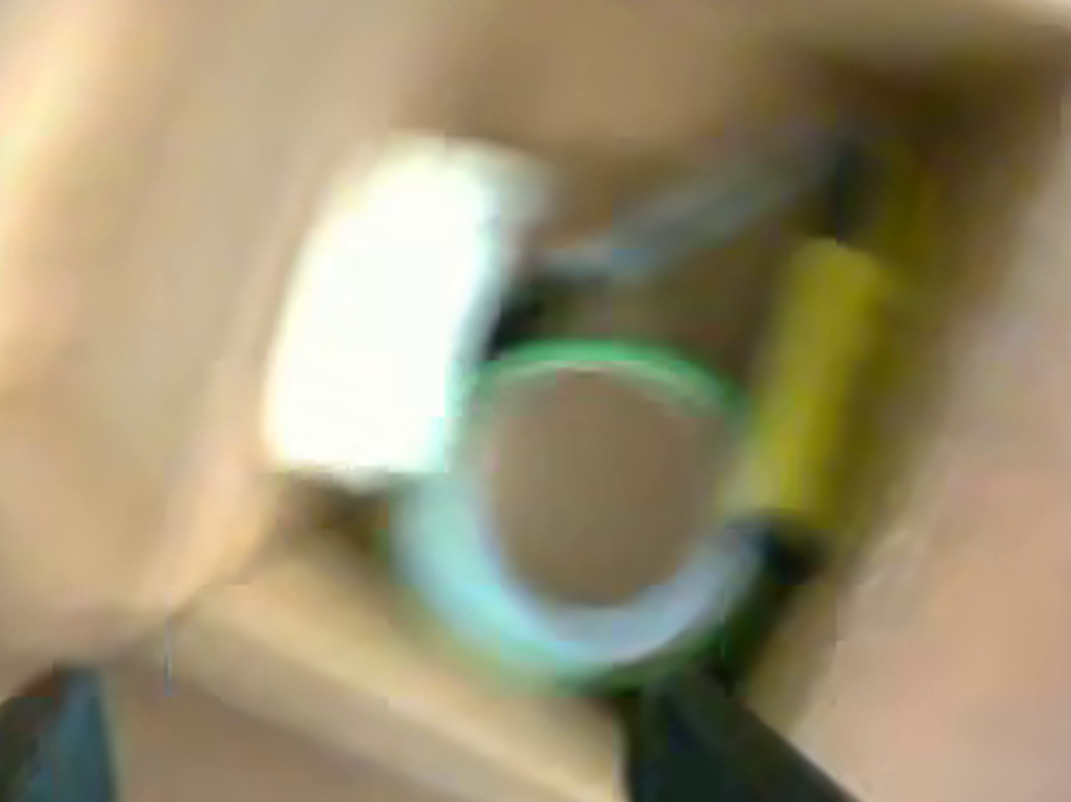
[request] If the white roll at x=397, y=313 were moved halfway toward the green roll at x=582, y=513, would it then be right of the green roll at x=582, y=513 in the camera's view? Format: JSON
[reply] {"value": "no"}
[request] For a person facing the camera, which one is on their right, the white roll at x=397, y=313 or the green roll at x=582, y=513? Format: JSON
[reply] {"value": "the white roll"}
